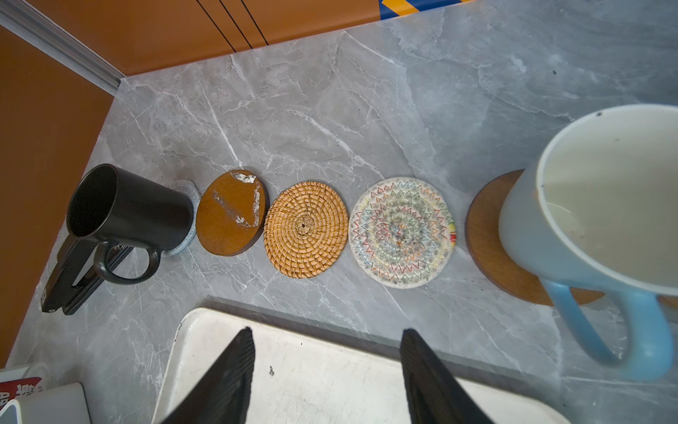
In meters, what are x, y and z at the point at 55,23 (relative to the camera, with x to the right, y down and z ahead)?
(-0.528, -0.326, 0.455)

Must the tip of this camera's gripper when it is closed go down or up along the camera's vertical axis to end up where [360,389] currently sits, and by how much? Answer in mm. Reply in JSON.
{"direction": "down", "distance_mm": 107}

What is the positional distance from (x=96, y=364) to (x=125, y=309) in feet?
0.243

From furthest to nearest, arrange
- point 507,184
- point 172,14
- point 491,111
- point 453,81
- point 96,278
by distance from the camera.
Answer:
point 172,14 → point 96,278 → point 453,81 → point 491,111 → point 507,184

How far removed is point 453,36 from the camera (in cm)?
29.2

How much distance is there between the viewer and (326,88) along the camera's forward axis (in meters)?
0.332

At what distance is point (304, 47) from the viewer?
370 mm

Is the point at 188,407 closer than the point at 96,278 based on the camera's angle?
Yes

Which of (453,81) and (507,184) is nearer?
(507,184)

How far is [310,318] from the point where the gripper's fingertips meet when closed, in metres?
0.170

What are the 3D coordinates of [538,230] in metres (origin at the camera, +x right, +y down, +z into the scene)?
(0.109, 0.013, 0.125)

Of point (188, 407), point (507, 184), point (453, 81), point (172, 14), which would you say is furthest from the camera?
point (172, 14)

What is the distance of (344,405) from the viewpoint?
0.217 m

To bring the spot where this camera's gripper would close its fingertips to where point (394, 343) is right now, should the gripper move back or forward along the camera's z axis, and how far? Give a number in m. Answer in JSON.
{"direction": "forward", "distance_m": 0.127}

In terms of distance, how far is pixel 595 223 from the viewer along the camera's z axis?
0.579 feet

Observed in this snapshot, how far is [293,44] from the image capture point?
1.248 feet

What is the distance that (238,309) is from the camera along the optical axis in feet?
0.923

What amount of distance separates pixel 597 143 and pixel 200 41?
562 millimetres

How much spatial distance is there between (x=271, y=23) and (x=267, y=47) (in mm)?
37

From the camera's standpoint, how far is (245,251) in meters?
0.300

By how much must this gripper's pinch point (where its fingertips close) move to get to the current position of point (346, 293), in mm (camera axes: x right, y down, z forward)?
(17, 36, 153)

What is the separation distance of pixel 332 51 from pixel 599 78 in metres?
0.299

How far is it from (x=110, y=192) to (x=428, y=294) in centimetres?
38.9

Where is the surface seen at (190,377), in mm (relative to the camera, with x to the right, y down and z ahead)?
(-162, 186, 274)

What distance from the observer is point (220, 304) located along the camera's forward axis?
29.1 centimetres

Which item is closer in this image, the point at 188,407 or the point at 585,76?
the point at 188,407

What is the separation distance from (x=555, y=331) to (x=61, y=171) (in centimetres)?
82.0
